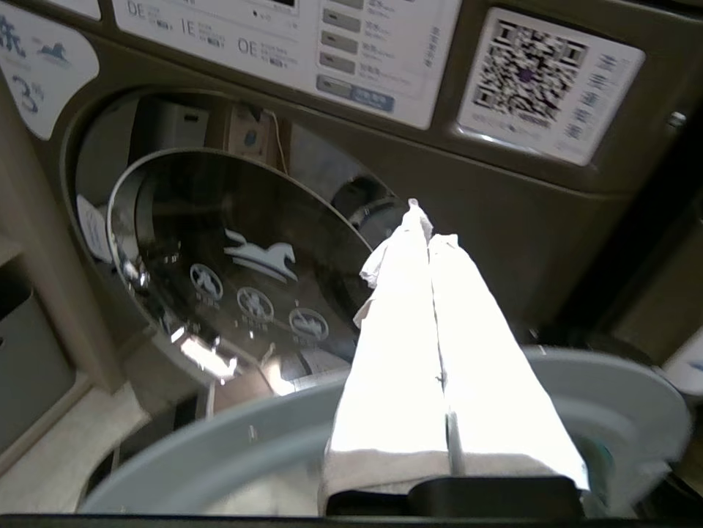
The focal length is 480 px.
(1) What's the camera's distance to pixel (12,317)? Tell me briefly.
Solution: About 88 centimeters.
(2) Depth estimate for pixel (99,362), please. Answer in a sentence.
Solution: The camera is 99 centimeters from pixel (99,362).
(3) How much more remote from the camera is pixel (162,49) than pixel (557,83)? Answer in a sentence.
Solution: Pixel (162,49) is 8 centimeters farther back.
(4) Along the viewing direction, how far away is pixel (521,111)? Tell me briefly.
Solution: Looks like 34 centimeters.
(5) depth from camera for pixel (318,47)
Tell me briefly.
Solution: Approximately 36 centimeters.
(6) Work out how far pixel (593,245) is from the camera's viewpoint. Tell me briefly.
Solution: Depth: 42 centimeters.
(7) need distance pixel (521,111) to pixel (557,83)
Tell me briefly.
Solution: Approximately 3 centimeters.
